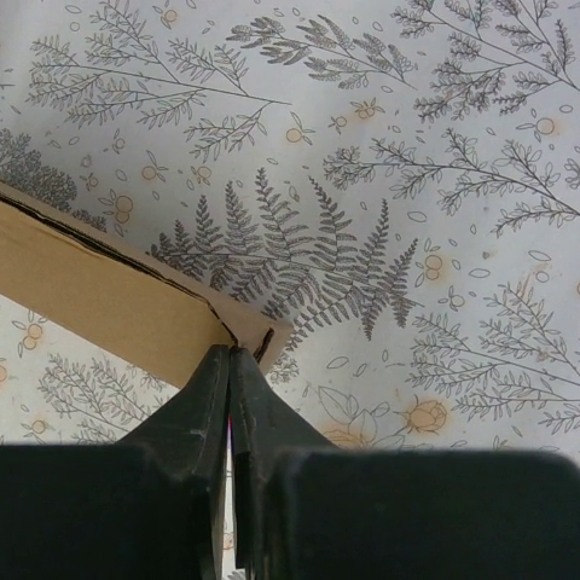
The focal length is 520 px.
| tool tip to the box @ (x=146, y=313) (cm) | 3 |
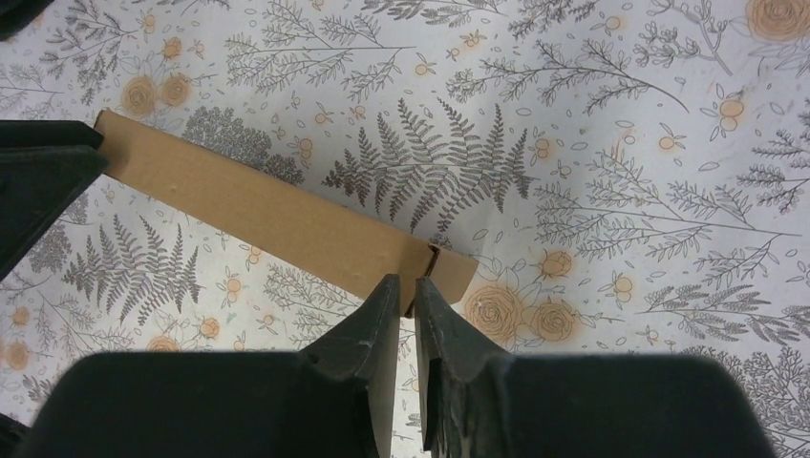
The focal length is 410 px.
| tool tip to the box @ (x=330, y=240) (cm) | 4 |
